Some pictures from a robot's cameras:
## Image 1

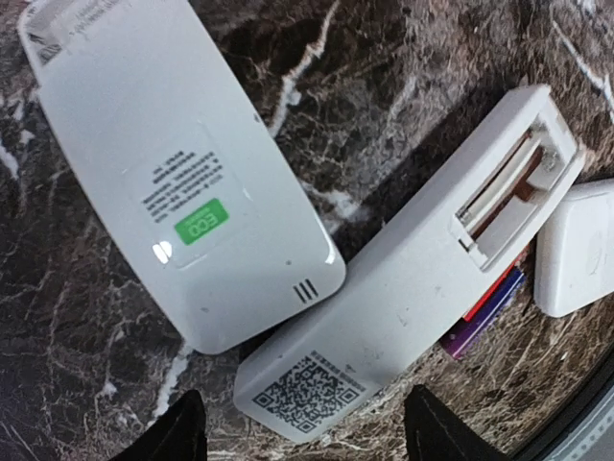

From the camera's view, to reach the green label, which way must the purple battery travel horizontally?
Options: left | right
left

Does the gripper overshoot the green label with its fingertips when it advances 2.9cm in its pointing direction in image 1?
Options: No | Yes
Yes

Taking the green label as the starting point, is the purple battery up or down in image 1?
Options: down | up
down

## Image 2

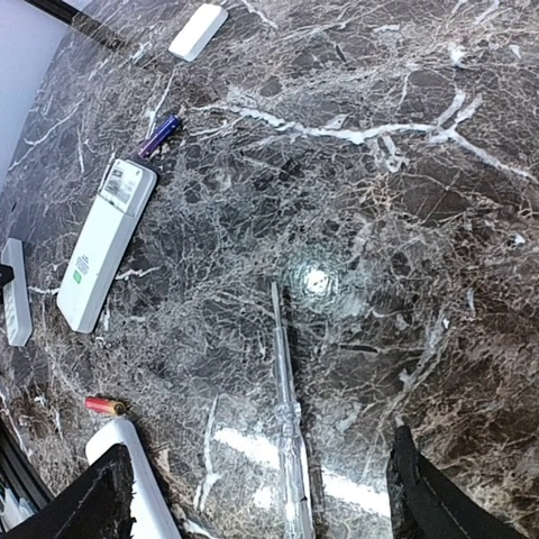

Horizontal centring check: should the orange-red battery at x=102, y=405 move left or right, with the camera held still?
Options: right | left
right

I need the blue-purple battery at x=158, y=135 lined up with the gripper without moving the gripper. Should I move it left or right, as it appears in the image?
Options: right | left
right

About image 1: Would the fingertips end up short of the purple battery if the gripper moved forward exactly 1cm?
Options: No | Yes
Yes

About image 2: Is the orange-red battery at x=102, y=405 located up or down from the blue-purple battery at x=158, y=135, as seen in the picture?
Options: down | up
down

